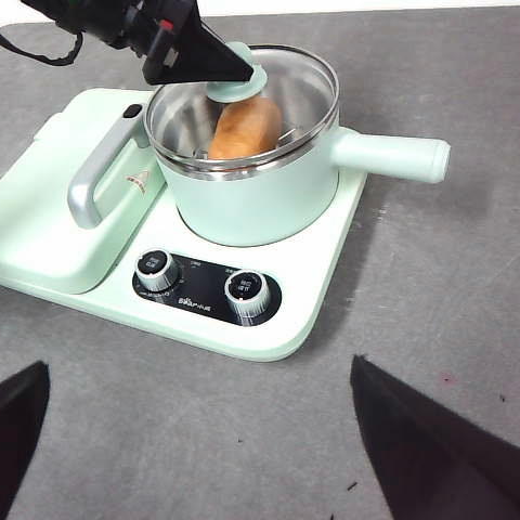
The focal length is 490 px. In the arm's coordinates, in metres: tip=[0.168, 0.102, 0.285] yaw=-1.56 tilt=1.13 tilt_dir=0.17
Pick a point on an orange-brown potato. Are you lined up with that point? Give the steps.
Orange-brown potato: pixel (245, 128)
Spot straight below the gripper: below the image
Offset right in the image ≈ 0.000 m
Offset up in the image ≈ 0.282 m
Image right, in the arm's axes = (cos(yaw), sin(yaw)) = (cos(-1.56), sin(-1.56)) = (0.011, -1.000)
Image up, in the arm's axes = (-sin(yaw), cos(yaw)) = (1.000, 0.011)
Move = offset right * image right + offset up * image up = 0.000 * (0.011, -1.000) + 0.282 * (1.000, 0.011) = (0.282, 0.003) m
Target = tip + move = (0.168, 0.102) + (0.282, 0.003) = (0.450, 0.105) m
Length of the move = sqrt(0.282^2 + 0.003^2) = 0.282 m
Lined up (within 0.02 m)? 0.282 >= 0.02, so no
